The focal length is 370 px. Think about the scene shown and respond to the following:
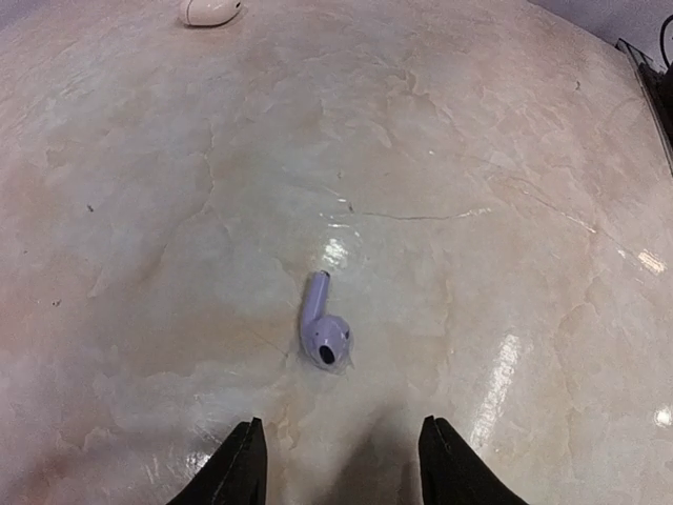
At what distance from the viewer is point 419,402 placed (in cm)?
11.0

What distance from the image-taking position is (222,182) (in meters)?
0.151

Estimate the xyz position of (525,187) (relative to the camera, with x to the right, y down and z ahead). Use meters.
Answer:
(0.094, -0.033, 0.169)

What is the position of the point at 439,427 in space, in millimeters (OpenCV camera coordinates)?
(25, 43, 83)

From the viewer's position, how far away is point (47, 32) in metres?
0.244

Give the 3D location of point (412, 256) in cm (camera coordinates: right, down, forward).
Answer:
(2.9, 0.1, 14.0)

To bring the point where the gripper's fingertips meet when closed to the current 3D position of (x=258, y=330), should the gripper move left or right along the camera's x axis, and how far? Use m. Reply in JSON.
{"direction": "left", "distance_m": 0.027}

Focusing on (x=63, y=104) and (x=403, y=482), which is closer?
(x=403, y=482)

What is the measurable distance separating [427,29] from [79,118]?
0.865 feet

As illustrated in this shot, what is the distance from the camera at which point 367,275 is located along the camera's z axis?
0.440ft

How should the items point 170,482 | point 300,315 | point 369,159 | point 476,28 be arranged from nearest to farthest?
point 170,482, point 300,315, point 369,159, point 476,28

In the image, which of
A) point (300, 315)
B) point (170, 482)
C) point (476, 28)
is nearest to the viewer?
point (170, 482)

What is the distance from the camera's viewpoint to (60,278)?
0.119 metres

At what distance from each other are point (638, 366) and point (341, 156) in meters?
0.168

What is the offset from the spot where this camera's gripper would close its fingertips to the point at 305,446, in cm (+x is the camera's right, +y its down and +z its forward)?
(-1.1, 0.7, 0.6)

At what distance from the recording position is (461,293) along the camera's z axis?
133mm

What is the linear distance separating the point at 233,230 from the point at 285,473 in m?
0.089

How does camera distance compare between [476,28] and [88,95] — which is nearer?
[88,95]

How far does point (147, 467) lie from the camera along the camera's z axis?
90 mm

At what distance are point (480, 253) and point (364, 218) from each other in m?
0.050

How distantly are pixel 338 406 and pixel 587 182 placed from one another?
184 millimetres

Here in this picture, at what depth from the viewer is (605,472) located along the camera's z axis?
97 millimetres

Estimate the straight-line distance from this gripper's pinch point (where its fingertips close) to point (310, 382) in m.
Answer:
0.022

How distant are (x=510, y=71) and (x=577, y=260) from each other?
172 mm

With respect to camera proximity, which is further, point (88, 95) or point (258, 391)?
point (88, 95)

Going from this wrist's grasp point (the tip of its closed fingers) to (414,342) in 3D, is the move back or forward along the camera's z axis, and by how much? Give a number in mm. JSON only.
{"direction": "forward", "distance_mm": 27}

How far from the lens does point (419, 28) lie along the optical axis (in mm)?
260
